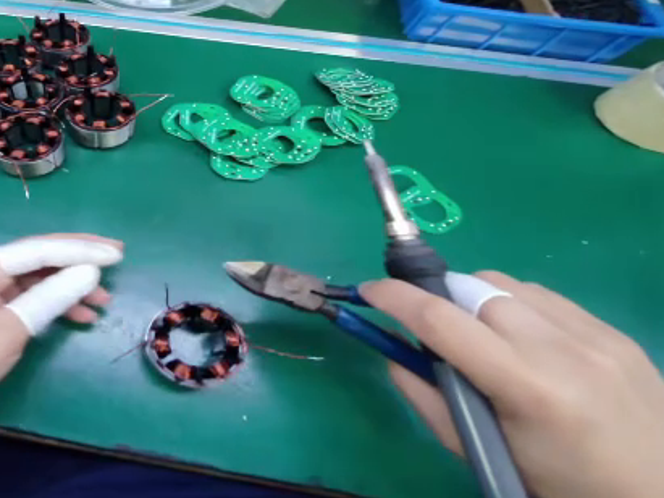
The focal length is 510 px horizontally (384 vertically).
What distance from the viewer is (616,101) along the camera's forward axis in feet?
1.63

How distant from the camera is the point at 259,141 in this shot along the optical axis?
0.37 meters

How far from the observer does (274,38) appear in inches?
17.36

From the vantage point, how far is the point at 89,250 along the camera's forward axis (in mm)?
241

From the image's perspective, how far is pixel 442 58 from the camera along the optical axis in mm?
481

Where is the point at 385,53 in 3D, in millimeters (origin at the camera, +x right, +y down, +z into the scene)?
(57, -227, 467)

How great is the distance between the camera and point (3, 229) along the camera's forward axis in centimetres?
29.2

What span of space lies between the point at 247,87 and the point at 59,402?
0.30 meters

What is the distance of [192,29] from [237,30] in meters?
0.04

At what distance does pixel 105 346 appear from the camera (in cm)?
29.8

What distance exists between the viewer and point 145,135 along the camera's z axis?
35.2cm

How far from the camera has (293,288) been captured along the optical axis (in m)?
0.25

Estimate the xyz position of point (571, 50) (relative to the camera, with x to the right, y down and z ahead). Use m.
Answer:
(0.220, -0.247, 0.542)

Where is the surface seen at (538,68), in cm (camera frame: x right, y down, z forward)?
(18.3, -21.5, 51.7)
